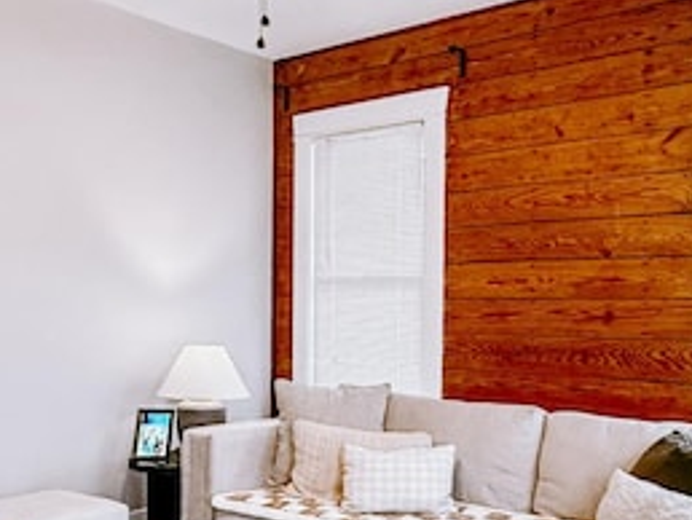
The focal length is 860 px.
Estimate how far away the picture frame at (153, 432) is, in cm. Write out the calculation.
Edges: (153, 406), (153, 466)
Physical size ~ 30.1 cm
Size in pixels = 466 - 406 = 60 px
Depth = focal length * physical size / size in pixels = 860 * 30.1 / 60 = 431.4 cm
